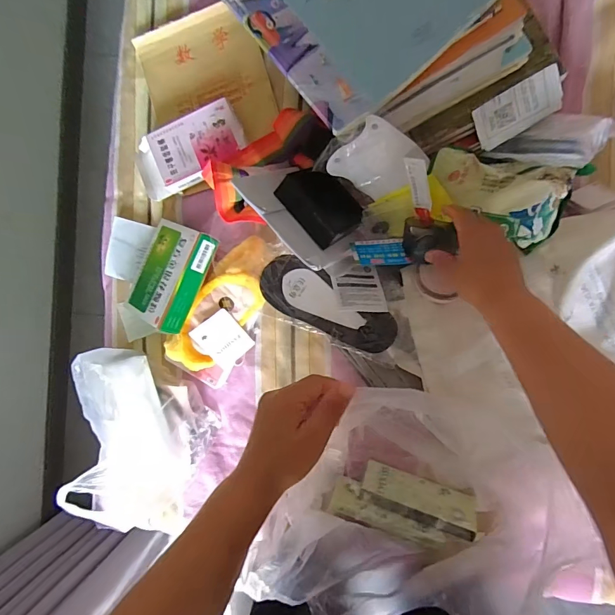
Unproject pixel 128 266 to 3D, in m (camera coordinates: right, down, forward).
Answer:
(-0.286, -0.065, 0.628)

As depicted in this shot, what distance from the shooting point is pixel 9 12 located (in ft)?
3.451

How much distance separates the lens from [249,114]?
610 millimetres

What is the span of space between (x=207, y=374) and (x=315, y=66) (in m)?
0.452

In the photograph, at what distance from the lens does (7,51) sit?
1.059 m

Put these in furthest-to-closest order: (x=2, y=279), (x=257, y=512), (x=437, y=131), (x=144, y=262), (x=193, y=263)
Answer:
(x=2, y=279) → (x=144, y=262) → (x=193, y=263) → (x=437, y=131) → (x=257, y=512)

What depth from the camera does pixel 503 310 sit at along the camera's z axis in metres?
0.363

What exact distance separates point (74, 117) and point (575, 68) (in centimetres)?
135.9

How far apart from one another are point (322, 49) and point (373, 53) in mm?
56

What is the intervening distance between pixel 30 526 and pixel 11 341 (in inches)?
24.27

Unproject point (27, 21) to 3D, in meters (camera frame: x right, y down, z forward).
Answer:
(-0.783, -0.799, 1.101)

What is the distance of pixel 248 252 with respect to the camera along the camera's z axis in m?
0.569

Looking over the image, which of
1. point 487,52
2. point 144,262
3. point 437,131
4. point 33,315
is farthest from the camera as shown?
point 33,315

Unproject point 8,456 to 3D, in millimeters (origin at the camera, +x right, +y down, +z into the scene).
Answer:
(-835, 417, 1098)

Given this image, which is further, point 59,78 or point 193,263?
point 59,78

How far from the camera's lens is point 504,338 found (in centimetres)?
35.7

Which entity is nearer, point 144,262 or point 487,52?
point 487,52

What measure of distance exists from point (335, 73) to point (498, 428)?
1.505ft

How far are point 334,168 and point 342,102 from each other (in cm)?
7.7

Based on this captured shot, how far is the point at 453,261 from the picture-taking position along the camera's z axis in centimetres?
43.6

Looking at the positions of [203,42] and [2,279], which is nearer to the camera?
[203,42]

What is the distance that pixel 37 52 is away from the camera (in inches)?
44.88

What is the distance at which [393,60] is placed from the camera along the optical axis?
1.319 feet
